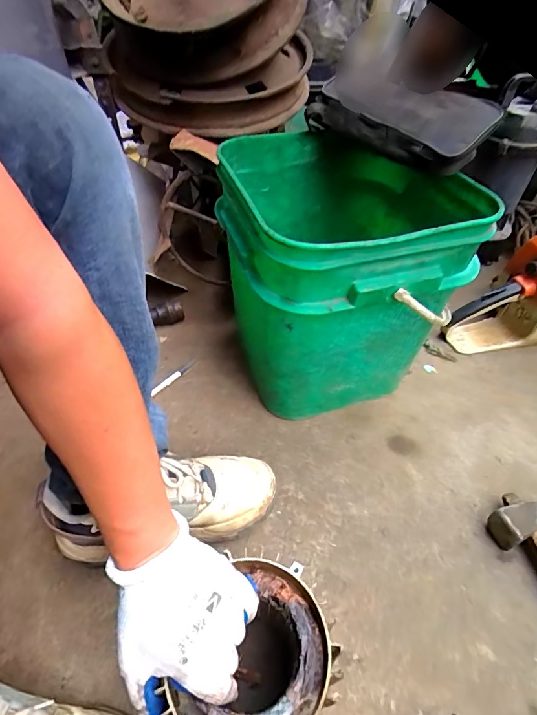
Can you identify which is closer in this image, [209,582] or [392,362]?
[209,582]

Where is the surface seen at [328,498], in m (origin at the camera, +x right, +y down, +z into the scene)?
(0.083, 0.195, 0.541)

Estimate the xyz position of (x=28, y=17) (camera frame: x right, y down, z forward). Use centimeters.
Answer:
(-35.4, -50.2, 57.5)

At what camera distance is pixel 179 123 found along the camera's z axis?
0.58 m

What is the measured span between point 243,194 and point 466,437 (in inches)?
18.41

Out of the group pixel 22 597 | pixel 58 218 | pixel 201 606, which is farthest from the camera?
pixel 22 597

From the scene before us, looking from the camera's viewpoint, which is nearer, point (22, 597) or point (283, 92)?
point (22, 597)

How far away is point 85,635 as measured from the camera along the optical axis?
17.40 inches

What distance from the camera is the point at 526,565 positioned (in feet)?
1.53

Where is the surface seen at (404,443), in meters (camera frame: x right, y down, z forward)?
(0.203, 0.129, 0.585)

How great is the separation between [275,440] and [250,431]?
43 mm

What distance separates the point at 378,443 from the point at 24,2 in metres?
0.84

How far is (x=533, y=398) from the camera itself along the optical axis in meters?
0.62

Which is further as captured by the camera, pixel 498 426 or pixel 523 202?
pixel 523 202

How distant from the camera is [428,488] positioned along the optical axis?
536 mm

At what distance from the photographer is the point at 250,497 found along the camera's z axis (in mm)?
491

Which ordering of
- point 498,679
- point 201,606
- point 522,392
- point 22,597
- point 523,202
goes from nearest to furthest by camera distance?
point 201,606, point 498,679, point 22,597, point 522,392, point 523,202

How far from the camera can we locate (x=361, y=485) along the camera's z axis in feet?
1.80

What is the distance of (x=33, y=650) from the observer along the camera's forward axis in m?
0.43

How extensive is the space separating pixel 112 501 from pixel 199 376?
1.376 ft

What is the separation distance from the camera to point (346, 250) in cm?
36.0

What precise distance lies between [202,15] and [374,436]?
2.033 ft

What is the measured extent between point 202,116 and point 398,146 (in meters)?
0.30
